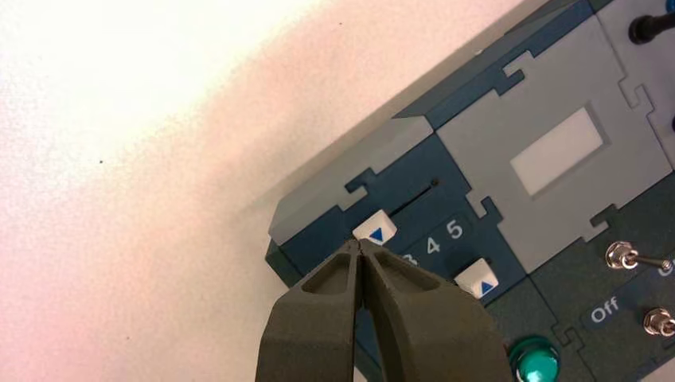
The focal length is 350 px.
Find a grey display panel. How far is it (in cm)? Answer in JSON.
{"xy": [558, 150], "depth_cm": 18.2}
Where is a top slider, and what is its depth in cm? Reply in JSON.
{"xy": [380, 232], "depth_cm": 17.1}
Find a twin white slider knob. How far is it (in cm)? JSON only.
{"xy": [477, 282], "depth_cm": 17.5}
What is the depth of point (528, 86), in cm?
17.4
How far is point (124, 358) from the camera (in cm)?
27.3
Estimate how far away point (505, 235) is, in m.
0.188
